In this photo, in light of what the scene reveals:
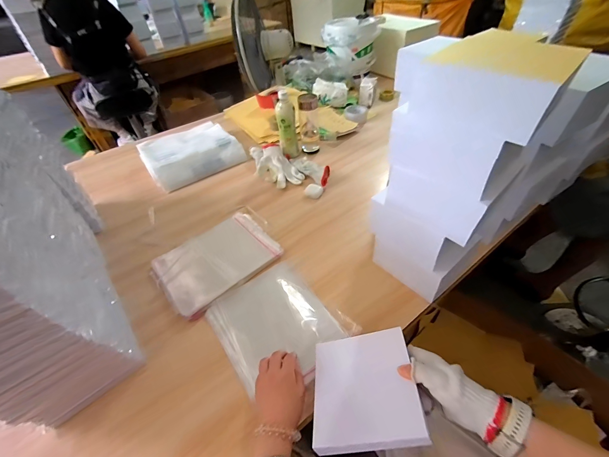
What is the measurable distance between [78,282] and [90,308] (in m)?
0.048

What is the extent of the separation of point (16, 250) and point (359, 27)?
1420 mm

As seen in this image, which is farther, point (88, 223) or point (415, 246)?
point (88, 223)

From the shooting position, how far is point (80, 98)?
1835 millimetres

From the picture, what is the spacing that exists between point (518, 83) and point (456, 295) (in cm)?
83.1

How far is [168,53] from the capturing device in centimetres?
208.9

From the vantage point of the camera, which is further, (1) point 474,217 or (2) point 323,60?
(2) point 323,60

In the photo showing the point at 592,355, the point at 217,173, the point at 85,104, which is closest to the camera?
the point at 217,173

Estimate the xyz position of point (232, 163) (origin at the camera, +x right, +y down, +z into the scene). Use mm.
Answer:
(-240, -217, 920)

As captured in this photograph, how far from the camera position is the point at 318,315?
1.796ft

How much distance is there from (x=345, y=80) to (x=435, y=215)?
3.670 ft

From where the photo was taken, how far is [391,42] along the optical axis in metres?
1.346

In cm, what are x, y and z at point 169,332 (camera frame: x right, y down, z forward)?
(-27.3, 21.2, 56.3)

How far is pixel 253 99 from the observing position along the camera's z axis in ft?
4.194

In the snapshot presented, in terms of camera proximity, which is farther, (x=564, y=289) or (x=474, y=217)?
(x=564, y=289)

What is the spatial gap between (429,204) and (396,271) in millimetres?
185

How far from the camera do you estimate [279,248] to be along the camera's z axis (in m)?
0.663

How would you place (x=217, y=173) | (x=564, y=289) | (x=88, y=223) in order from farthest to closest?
1. (x=564, y=289)
2. (x=217, y=173)
3. (x=88, y=223)

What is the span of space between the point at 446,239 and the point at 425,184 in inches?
3.87

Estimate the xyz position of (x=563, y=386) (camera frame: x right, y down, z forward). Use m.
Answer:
(0.753, 0.458, 0.805)

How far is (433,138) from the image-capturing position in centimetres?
38.5

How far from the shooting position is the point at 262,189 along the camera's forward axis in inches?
33.57

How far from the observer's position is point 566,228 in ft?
3.342
